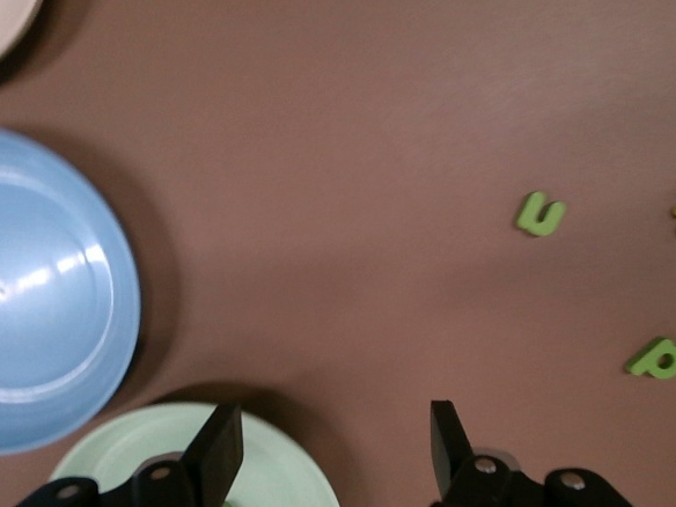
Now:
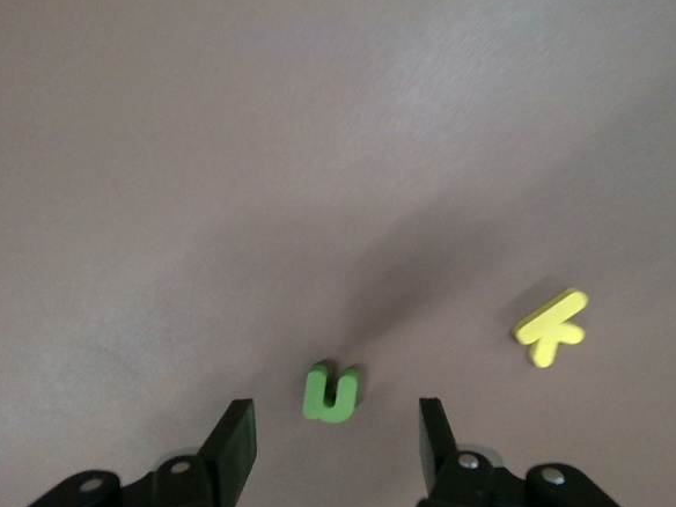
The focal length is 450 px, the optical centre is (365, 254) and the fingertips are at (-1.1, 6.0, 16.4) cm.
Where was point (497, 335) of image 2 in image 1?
[658, 209]
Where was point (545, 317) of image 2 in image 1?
out of view
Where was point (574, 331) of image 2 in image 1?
out of view
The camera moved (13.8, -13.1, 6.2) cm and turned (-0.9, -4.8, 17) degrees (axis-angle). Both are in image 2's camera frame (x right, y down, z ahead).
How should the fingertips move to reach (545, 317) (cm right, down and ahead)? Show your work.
Match in image 1: out of view, so can't triangulate
Depth ≈ 19.5 cm
Right of the camera = (x − centre x) × depth / focal length = (545 − 365) × 19.5 / 450 = 7.8 cm
Down from the camera = (y − centre y) × depth / focal length = (317 − 254) × 19.5 / 450 = 2.7 cm
From the fingertips = (right, down, depth) − fingertips = (7.8, 2.7, 19.5) − (-1.1, 6.0, 16.4) = (8.9, -3.3, 3.1) cm
Would the fingertips close on that exact spot? no
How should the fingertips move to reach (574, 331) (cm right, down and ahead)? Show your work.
Match in image 1: out of view, so can't triangulate
Depth ≈ 19.5 cm
Right of the camera = (x − centre x) × depth / focal length = (574 − 365) × 19.5 / 450 = 9.1 cm
Down from the camera = (y − centre y) × depth / focal length = (331 − 254) × 19.5 / 450 = 3.3 cm
From the fingertips = (right, down, depth) − fingertips = (9.1, 3.3, 19.5) − (-1.1, 6.0, 16.4) = (10.2, -2.7, 3.1) cm
Would the fingertips close on that exact spot? no
